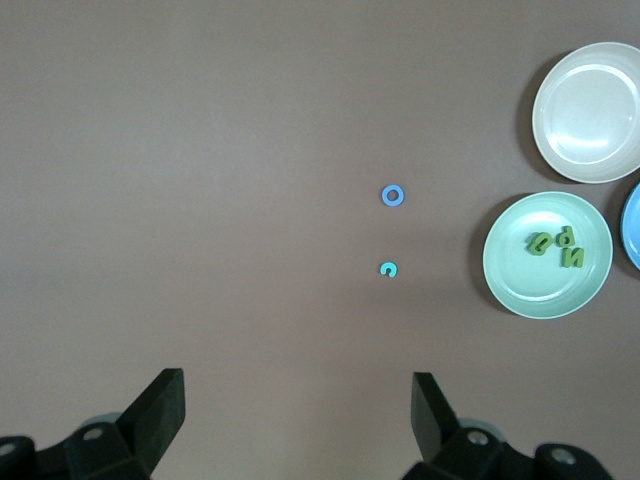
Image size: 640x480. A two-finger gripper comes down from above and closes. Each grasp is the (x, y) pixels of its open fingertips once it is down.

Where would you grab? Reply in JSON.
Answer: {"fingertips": [[526, 233], [548, 252]]}

